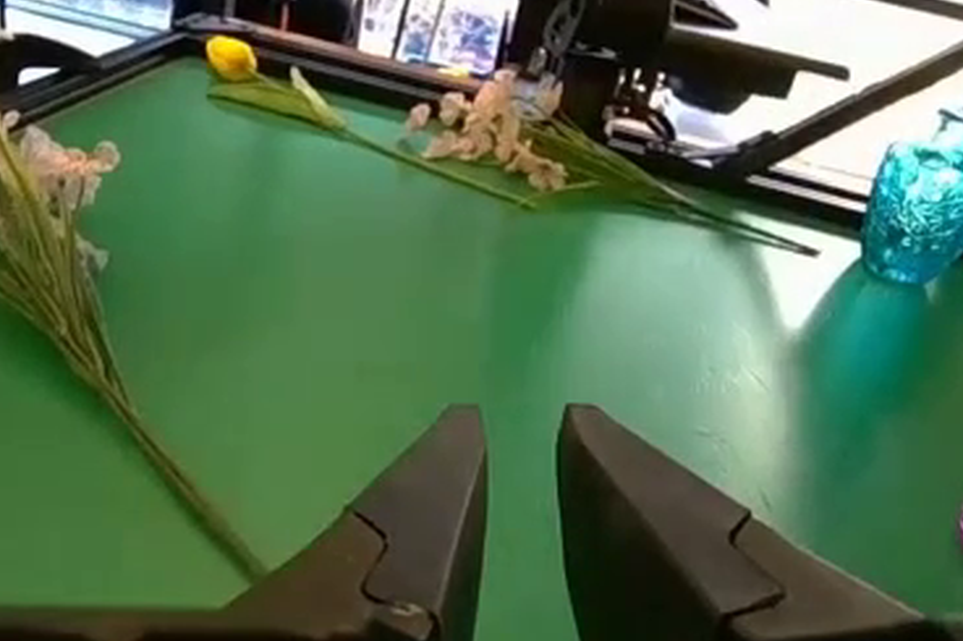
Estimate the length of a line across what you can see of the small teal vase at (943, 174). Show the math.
Real span ≈ 13.3 cm
Edge pixels: (913, 280), (962, 112)
Span in the image = √((962 − 913)² + (280 − 112)²) = 175 px
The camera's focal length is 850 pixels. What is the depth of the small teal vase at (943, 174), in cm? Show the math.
Distance from the camera = focal length × real span / span in the image = 850 × 13.3 / 175 = 64.6 cm
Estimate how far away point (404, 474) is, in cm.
8.2
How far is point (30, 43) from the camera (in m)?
0.63
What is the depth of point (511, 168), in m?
0.70
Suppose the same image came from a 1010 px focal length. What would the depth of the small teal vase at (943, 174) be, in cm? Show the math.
Distance from the camera = focal length × real span / span in the image = 1010 × 13.3 / 175 = 76.8 cm
